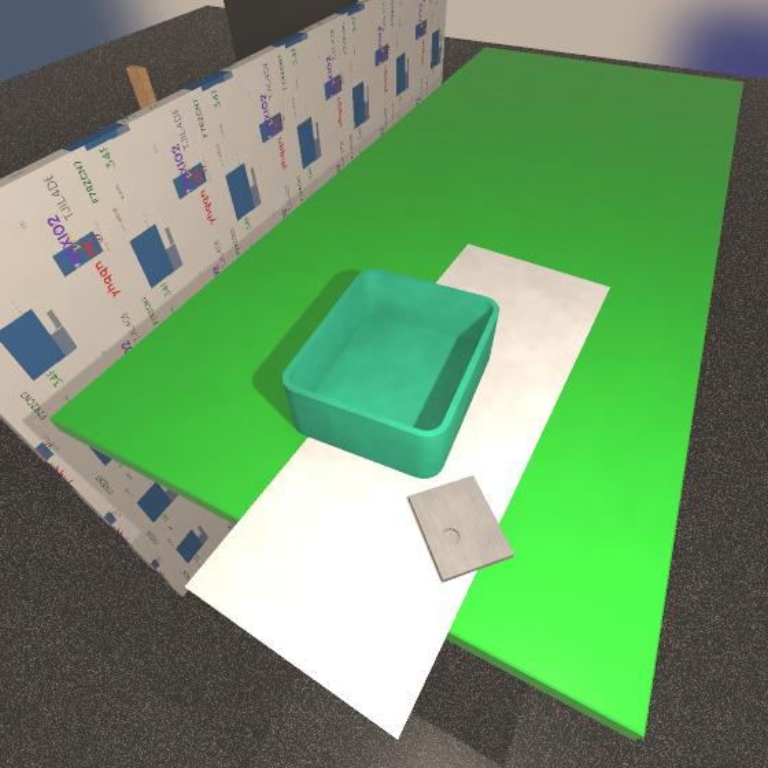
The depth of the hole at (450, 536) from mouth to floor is 0.4 centimeters.
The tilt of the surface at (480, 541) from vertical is 90 deg.
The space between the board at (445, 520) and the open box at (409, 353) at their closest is 1.8 centimeters.
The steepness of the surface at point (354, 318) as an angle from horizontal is 89 deg.
